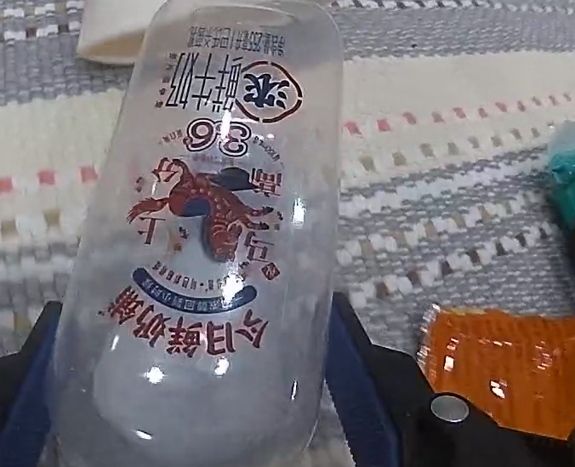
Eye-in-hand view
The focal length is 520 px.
Q1. please estimate depth for point <355, 76>
Report lengths in centimeters. Digits only.
A1. 19.2

Q2. please estimate depth for point <42, 219>
Report lengths in centimeters. Digits only.
A2. 13.6

Q3. please estimate depth for point <196, 319>
Report lengths in centimeters. Digits only.
A3. 8.8

Q4. please estimate depth for point <351, 416>
Report lengths in centimeters. Digits only.
A4. 9.7

Q5. please estimate depth for point <553, 20>
Report lengths in centimeters. Digits only.
A5. 26.5

